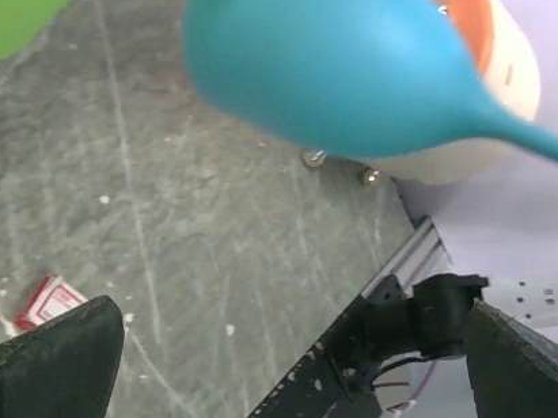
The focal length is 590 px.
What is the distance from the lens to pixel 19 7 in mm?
210

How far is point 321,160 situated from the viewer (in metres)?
0.702

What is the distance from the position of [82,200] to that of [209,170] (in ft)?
0.484

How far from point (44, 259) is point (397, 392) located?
0.449m

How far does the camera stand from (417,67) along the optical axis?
7.38 inches

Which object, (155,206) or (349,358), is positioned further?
(349,358)

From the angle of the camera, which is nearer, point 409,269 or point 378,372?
point 378,372

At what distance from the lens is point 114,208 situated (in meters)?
0.476

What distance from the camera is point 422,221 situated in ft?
2.991

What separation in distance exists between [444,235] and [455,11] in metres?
0.422

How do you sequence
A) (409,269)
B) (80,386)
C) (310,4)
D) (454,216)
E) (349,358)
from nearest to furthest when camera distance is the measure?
(80,386)
(310,4)
(349,358)
(409,269)
(454,216)

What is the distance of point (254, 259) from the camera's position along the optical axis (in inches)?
23.00

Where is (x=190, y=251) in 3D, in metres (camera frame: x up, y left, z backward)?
(-0.038, 0.077, -0.523)

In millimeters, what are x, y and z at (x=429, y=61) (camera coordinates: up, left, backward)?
(47, -49, -189)

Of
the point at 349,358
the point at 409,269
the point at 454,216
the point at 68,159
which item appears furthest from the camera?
the point at 454,216

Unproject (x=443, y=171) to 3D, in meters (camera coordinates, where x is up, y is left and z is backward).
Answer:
(0.043, -0.192, -0.677)

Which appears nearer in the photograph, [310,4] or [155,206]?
[310,4]

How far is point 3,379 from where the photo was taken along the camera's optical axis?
0.309ft

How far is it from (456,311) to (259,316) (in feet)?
0.669

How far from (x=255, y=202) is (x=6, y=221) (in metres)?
0.261

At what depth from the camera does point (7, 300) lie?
1.279ft

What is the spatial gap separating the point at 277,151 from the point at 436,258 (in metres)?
0.364

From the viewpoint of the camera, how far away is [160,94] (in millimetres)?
555
